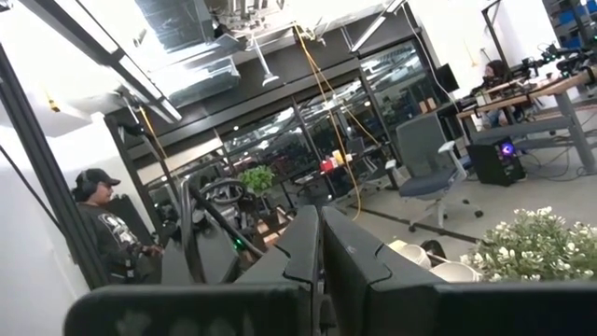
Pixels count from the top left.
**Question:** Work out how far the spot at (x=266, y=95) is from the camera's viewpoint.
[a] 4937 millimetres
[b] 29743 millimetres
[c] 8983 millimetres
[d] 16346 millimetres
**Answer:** a

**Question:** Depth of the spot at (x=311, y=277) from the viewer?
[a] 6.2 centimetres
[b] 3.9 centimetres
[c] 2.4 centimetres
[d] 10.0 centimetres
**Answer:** a

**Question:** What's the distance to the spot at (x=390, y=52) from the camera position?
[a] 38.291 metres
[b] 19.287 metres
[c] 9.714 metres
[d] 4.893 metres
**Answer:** d

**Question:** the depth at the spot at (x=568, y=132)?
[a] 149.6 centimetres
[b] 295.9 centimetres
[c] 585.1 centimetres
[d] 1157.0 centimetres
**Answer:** b

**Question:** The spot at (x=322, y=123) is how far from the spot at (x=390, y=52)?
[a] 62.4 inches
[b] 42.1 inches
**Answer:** a

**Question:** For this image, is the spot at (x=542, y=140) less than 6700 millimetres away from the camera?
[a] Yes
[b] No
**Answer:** a

